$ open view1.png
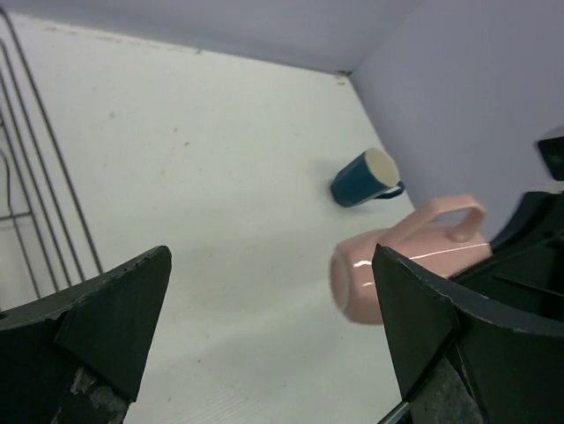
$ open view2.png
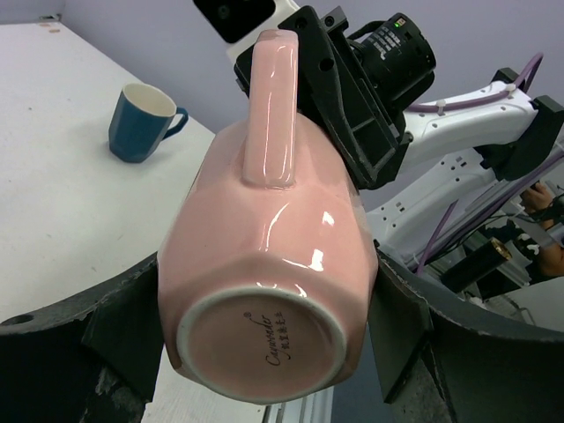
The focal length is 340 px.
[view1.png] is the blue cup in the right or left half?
Right.
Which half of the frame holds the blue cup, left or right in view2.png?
Left.
